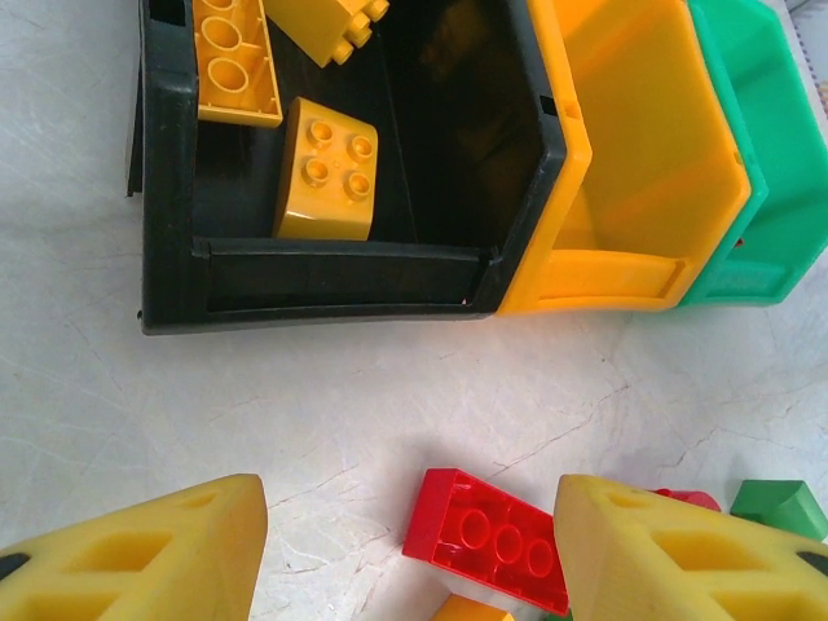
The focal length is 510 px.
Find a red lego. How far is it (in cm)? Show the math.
Location: (470, 529)
Edges: (480, 583), (513, 498)
Size in the image = √((513 - 480)² + (583 - 498)²) = 91 px
True size ≈ 3.1 cm
Distance = focal length · true size / size in the image = 510 · 3.1 / 91 = 17.4 cm
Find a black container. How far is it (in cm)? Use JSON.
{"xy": [449, 83], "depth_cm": 19.8}
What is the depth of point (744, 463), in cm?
30.9
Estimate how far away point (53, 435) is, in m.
0.139
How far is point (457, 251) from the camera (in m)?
0.172
